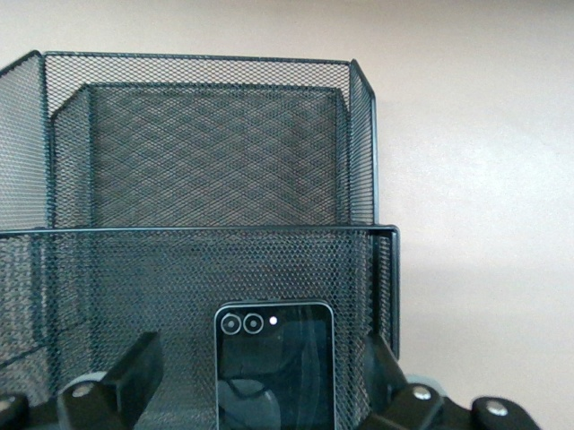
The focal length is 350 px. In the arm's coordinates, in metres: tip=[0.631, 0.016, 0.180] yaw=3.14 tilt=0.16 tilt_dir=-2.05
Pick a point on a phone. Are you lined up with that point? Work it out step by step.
Phone: pixel (273, 345)
Where the gripper would land: (265, 316)
Gap right in the image: about 0.005 m
Gap up in the image: about -0.018 m
Image right, in the arm's axes = (cos(yaw), sin(yaw)) = (cos(3.14), sin(3.14)) = (-1.000, 0.002)
Image up, in the arm's axes = (-sin(yaw), cos(yaw)) = (-0.002, -1.000)
Move = gap right * image right + gap up * image up = 0.005 * (-1.000, 0.002) + (-0.018) * (-0.002, -1.000) = (-0.005, 0.018) m
Target = tip + move = (0.631, 0.016) + (-0.005, 0.018) = (0.626, 0.034) m
Distance to move = sqrt((-0.005)^2 + 0.018^2) = 0.019 m
Lined up (within 0.02 m)? 0.019 < 0.02, so yes
